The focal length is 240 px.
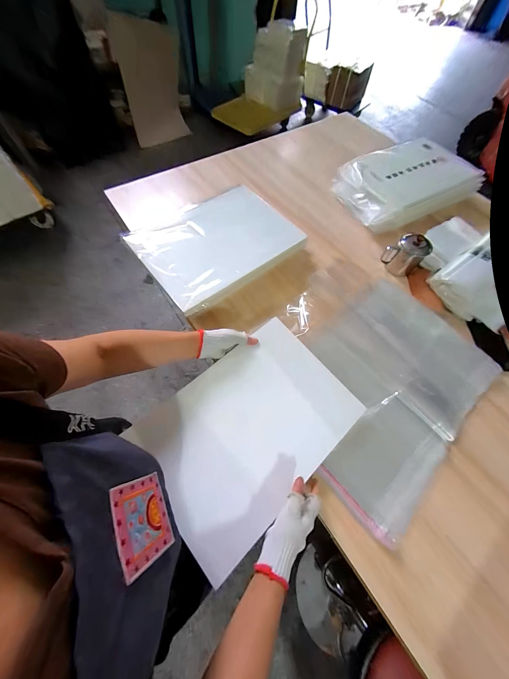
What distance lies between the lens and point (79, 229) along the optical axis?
1914 mm

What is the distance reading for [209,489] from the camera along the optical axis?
17.60 inches

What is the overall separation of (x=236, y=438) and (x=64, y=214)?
7.793 ft

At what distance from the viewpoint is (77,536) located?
18.8cm

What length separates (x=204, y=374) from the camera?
52.6 centimetres

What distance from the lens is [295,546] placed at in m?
0.363

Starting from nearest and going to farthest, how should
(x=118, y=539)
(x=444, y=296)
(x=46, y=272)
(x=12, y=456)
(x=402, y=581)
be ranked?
(x=12, y=456), (x=118, y=539), (x=402, y=581), (x=444, y=296), (x=46, y=272)

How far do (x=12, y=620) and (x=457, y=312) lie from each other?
2.872 ft

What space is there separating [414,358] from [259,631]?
0.594m

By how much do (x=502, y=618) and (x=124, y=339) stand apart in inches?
32.34

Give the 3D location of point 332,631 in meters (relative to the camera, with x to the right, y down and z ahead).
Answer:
(0.345, 1.290, 1.041)

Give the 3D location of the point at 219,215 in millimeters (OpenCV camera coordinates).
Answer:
(-105, -371, 702)

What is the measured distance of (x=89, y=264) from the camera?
1727 millimetres

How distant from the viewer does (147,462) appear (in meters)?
0.306

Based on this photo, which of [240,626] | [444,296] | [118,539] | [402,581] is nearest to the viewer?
[118,539]

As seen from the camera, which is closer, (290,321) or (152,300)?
(290,321)

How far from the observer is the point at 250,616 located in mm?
314

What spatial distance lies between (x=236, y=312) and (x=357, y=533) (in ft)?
1.830

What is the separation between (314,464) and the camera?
461 millimetres

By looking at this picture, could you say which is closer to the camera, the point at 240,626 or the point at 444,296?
the point at 240,626

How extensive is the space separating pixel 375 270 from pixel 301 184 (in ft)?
1.474

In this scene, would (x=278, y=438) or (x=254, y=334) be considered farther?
(x=254, y=334)

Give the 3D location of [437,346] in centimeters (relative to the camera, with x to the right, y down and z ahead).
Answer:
(46.0, 1.6, 59.3)
